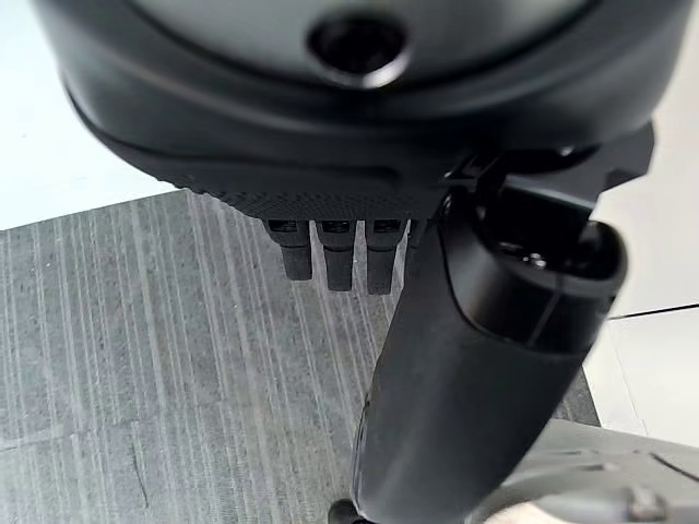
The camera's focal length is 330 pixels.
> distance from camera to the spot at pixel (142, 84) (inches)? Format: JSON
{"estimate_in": 1.8}
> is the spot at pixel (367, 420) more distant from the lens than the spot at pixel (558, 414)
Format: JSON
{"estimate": false}
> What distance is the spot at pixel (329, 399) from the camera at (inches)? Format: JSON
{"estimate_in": 21.8}
